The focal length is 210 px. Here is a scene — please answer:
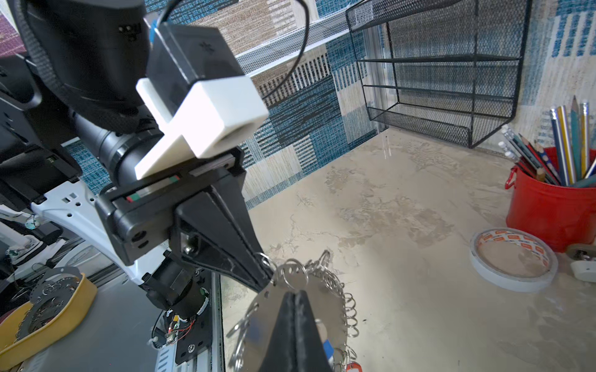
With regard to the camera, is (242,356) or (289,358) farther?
(242,356)

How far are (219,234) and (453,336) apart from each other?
0.345 meters

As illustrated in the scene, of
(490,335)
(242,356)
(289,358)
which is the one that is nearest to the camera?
(289,358)

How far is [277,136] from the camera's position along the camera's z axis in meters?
0.723

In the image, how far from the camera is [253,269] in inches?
5.50

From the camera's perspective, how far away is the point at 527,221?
32.4 centimetres

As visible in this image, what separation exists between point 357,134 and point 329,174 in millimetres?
245

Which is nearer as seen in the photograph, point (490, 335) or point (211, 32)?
point (211, 32)

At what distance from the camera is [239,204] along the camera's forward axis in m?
0.150

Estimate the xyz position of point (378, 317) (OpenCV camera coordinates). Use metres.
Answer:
(0.134, 0.200, 0.334)

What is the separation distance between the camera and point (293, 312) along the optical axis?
7.8cm

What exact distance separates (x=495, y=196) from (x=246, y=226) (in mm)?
512

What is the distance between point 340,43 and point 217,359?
83.1cm

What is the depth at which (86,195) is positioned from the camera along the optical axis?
1.147ft

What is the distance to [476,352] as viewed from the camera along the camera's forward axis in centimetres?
26.5

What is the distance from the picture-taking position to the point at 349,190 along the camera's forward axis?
597 millimetres

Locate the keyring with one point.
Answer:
[240,325]

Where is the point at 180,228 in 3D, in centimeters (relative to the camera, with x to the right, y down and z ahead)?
(-7.3, 2.7, 13.5)
